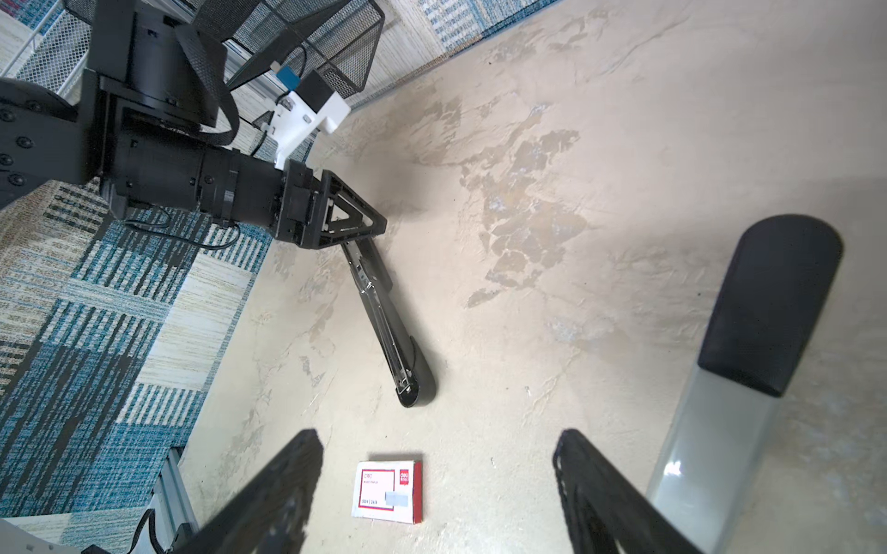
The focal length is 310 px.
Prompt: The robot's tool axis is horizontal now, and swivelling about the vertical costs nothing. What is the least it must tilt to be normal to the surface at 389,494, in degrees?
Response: Around 89°.

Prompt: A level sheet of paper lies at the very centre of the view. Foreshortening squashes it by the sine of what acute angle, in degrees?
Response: Around 45°.

